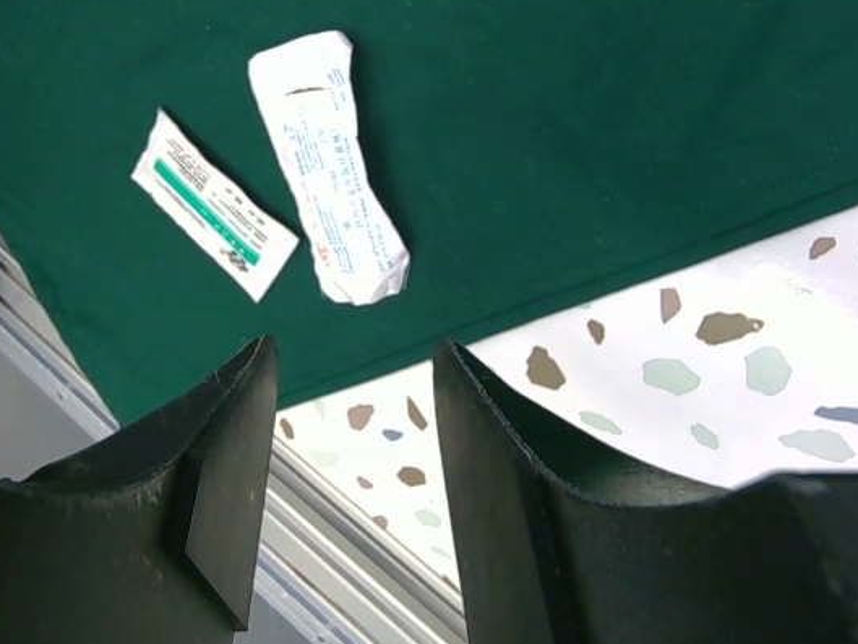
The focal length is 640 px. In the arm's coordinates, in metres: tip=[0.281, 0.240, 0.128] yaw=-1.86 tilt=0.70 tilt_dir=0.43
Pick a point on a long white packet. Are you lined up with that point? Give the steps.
Long white packet: pixel (326, 169)
Spot straight below the gripper: (504, 226)
Gap right in the image ≈ -0.070 m
Gap up in the image ≈ 0.018 m
Image right, in the arm's axes = (cos(yaw), sin(yaw)) = (cos(-1.86), sin(-1.86)) = (-0.285, -0.958)
Image up, in the arm's axes = (-sin(yaw), cos(yaw)) = (0.958, -0.285)
Move = gap right × image right + gap up × image up = -0.070 × (-0.285, -0.958) + 0.018 × (0.958, -0.285) = (0.037, 0.062) m
Target = tip + move = (0.281, 0.240) + (0.037, 0.062) = (0.318, 0.302) m
Length of the move = √(0.037² + 0.062²) = 0.072 m
Lined up (within 0.02 m)? 0.072 ≥ 0.02, so no
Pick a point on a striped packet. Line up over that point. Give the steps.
Striped packet: pixel (214, 205)
Spot straight below the gripper: (504, 226)
Gap right in the image ≈ -0.141 m
Gap up in the image ≈ -0.007 m, ignoring height (the point only appears above the landing spot because of the viewpoint)
Image right, in the arm's axes = (cos(yaw), sin(yaw)) = (cos(-1.86), sin(-1.86)) = (-0.285, -0.958)
Image up, in the arm's axes = (-sin(yaw), cos(yaw)) = (0.958, -0.285)
Move = gap right × image right + gap up × image up = -0.141 × (-0.285, -0.958) + (-0.007) × (0.958, -0.285) = (0.033, 0.137) m
Target = tip + move = (0.281, 0.240) + (0.033, 0.137) = (0.314, 0.377) m
Length of the move = √(0.033² + 0.137²) = 0.141 m
Already lined up (within 0.02 m)? 0.141 ≥ 0.02, so no
